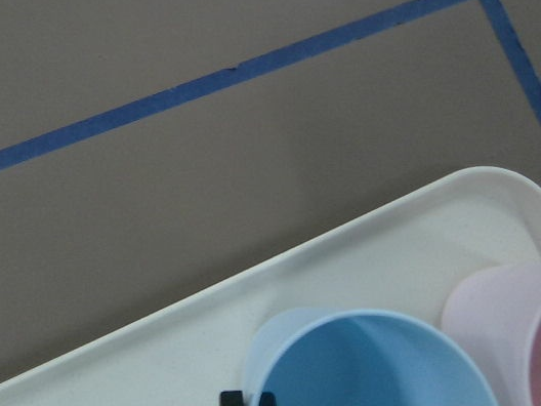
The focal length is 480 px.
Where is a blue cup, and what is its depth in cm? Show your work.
Position in the image: (311, 357)
Edges: (247, 357), (468, 357)
Size in pixels = 468 − 247 = 221 px
Real size ≈ 9.1 cm
Depth = focal length × real size ÷ size in pixels = 480 × 9.1 ÷ 221 = 19.8 cm
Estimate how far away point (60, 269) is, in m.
0.230
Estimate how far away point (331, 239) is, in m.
0.219
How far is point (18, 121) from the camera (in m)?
0.242
